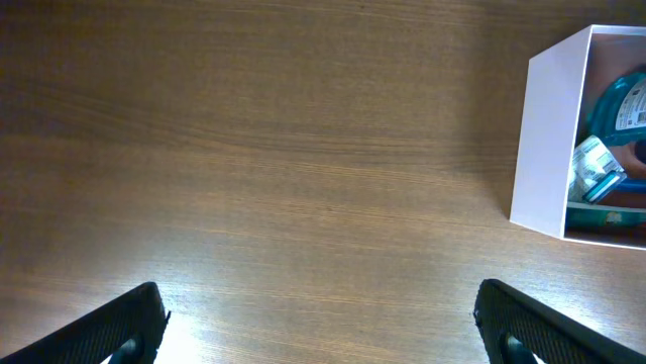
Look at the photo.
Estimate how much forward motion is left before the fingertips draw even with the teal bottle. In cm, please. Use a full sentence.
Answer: Moving straight along its axis, the tool tip reaches the level of the teal bottle after 25.9 cm.
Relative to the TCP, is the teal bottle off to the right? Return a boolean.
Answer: true
